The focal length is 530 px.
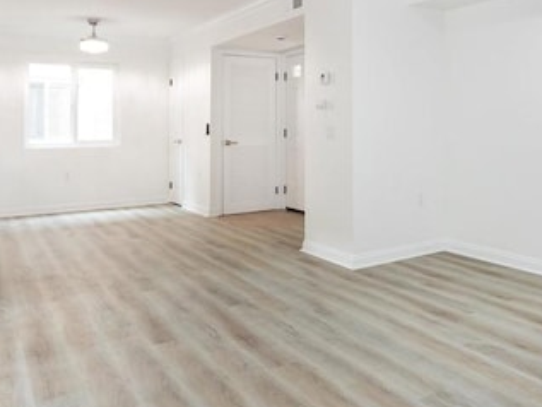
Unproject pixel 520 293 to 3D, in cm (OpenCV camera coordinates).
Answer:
(181, 65, 368)

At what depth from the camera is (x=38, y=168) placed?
7.85 metres

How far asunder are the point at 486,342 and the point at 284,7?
12.6ft

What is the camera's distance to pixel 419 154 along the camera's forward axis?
15.7 feet

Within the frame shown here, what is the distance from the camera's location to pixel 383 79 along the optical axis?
4.50 m

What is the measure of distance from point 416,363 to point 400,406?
43cm

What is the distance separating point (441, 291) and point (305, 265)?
1.29 metres

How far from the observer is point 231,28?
644 centimetres

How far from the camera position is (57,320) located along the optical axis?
369cm

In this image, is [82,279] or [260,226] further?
[260,226]

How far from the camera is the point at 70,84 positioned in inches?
315

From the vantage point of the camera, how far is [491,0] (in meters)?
4.24

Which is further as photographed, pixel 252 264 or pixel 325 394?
pixel 252 264

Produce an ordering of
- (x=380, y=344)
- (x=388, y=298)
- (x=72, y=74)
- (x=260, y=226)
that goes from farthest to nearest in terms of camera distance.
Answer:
1. (x=72, y=74)
2. (x=260, y=226)
3. (x=388, y=298)
4. (x=380, y=344)

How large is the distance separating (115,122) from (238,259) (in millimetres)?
4168

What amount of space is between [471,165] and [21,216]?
6013mm

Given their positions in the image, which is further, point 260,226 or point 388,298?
point 260,226

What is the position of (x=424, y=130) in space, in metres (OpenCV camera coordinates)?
(1.46, -0.68, 4.78)

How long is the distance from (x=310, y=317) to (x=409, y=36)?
2.69 meters

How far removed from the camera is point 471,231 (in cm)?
470

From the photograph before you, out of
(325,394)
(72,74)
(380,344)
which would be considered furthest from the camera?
(72,74)

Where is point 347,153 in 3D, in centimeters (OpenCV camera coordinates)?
(68, -44, 450)

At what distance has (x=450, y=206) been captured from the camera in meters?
4.90
